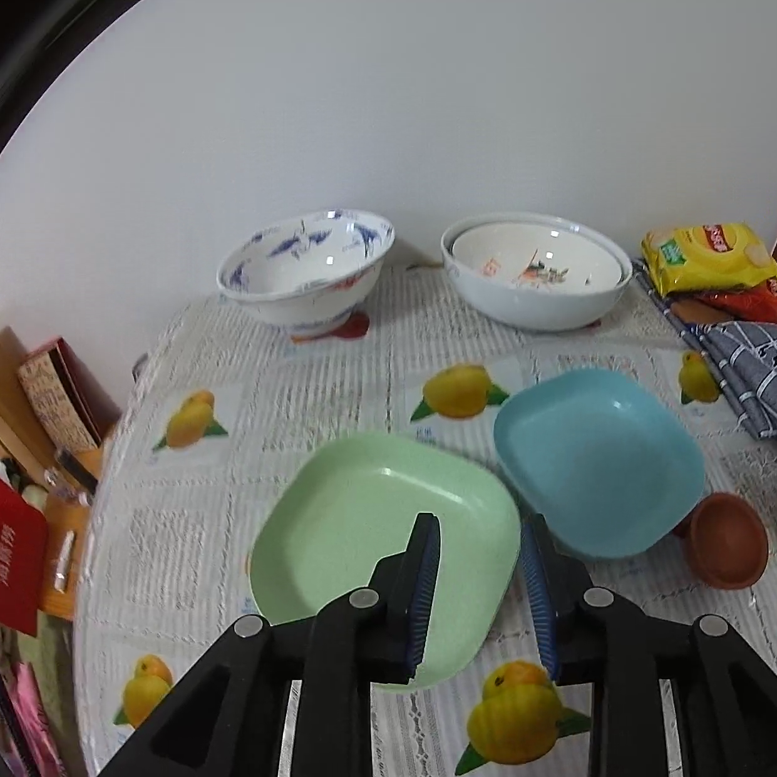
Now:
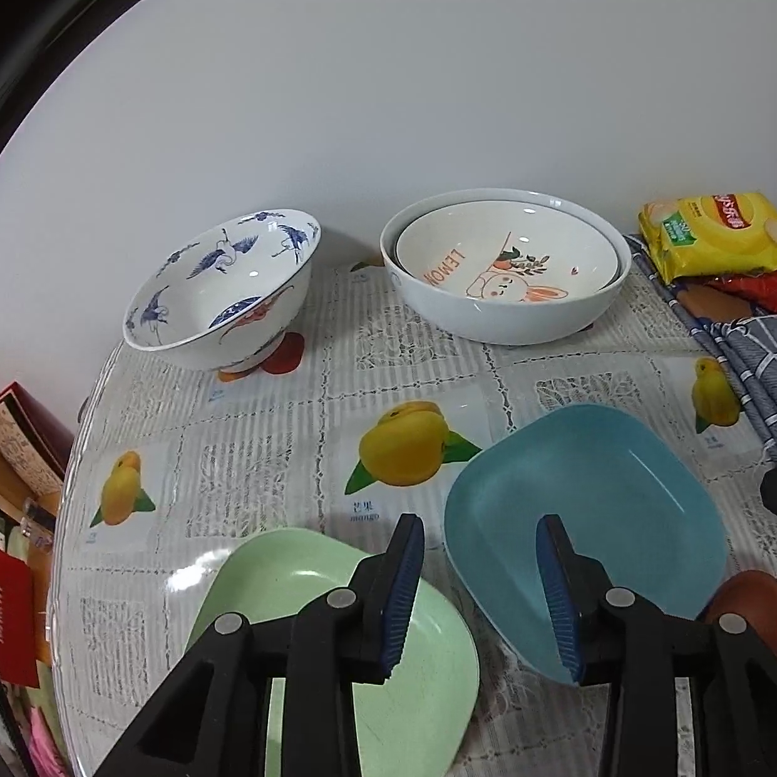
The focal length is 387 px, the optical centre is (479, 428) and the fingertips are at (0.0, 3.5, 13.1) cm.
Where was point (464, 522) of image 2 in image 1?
[505, 442]
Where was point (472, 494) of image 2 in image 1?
[510, 428]
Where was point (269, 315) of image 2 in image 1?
[355, 287]
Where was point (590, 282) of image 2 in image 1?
[600, 289]
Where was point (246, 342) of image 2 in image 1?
[329, 309]
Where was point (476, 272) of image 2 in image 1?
[510, 278]
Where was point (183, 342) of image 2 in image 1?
[278, 298]
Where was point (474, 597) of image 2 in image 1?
[516, 485]
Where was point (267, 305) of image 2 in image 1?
[356, 277]
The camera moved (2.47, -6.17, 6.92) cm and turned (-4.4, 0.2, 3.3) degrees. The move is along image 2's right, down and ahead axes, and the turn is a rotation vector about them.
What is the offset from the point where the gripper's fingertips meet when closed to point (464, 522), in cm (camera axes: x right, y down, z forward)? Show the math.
Match in image 1: (505, 442)
Lens distortion: small
With the camera's turn undone = (505, 442) rotated by (4.4, -0.2, -3.3) degrees = (504, 411)
Shift in y = 411 - 522 = -111 px
Pixels from centre = 411 - 428 = -17 px
Depth = (focal length × move down - pixels from centre × move ahead) / shift = (387 × (-6.17) - (-17) × 6.92) / (-111) = (-2387.79 - (-117.64)) / (-111) = -2270.15 / (-111) = 20.5 cm
Right of the camera = (x - centre x) × depth / focal length = (464 - 479) × 20.5 / 387 = -0.8 cm
Down from the camera = (y - centre y) × depth / focal length = (522 - 428) × 20.5 / 387 = 5.0 cm
From the fingertips = (right, down, depth) - fingertips = (-0.8, 5.0, 20.5) - (0.0, 3.5, 13.1) = (-0.8, 1.5, 7.4) cm
If I closed now, would that point be between the fingertips? no
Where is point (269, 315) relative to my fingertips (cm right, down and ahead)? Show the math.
Match in image 1: (355, 287)
Lens distortion: too large to triangulate
Estimated depth ≈ 22.2 cm
Right of the camera ≈ -14.0 cm
Down from the camera ≈ -7.6 cm
From the fingertips = (right, down, depth) - fingertips = (-14.0, -7.6, 22.2) - (0.0, 3.5, 13.1) = (-14.0, -11.1, 9.1) cm
If I closed now, would that point be between the fingertips? no
